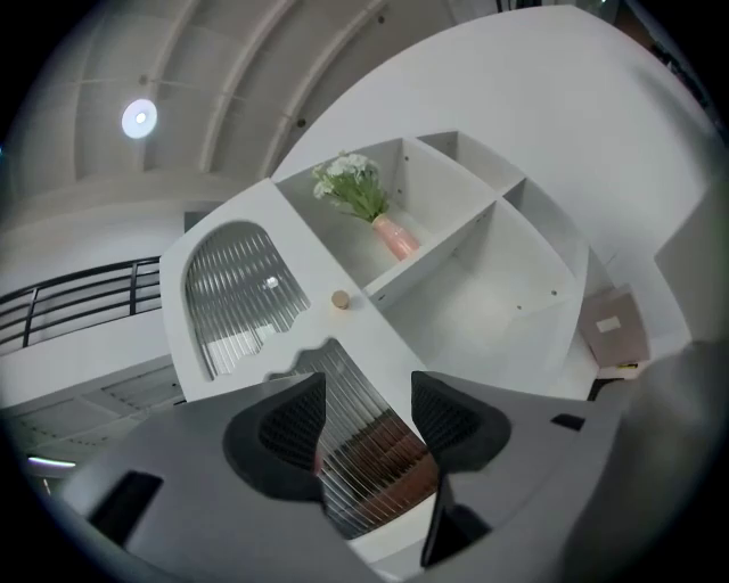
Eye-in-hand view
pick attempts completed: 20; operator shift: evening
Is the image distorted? Yes, by a fisheye lens
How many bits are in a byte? Eight
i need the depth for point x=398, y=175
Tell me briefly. About 51.2 centimeters from the camera.
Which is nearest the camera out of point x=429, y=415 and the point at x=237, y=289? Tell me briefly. Point x=429, y=415 is nearer.
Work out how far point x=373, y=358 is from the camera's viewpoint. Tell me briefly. That's 18.3 centimeters.
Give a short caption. Gripper facing a white cabinet with flowers
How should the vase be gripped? Gently, around its body
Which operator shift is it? Evening
